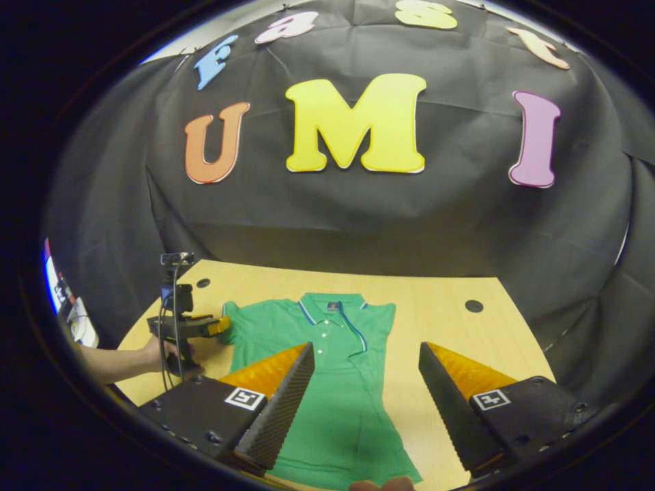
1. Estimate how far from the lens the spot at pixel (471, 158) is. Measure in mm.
383 millimetres
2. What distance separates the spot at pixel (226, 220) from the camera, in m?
0.645 metres
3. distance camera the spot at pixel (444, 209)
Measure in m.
0.463 metres
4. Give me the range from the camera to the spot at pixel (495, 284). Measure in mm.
530 millimetres
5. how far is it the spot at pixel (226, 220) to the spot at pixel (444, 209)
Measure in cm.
62.8 centimetres
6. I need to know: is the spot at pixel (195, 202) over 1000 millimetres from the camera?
No
